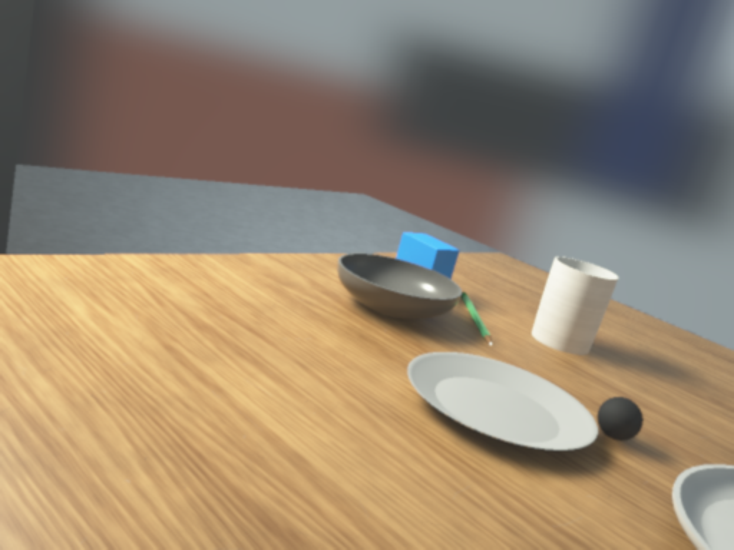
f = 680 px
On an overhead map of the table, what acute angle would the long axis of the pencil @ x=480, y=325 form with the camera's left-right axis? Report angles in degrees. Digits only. 88
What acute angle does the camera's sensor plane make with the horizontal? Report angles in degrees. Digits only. 75
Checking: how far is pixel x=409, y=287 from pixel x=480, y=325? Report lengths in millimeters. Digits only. 87
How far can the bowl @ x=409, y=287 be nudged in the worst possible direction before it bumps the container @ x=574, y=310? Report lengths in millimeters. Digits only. 90
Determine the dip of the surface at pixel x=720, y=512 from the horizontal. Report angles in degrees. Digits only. 0
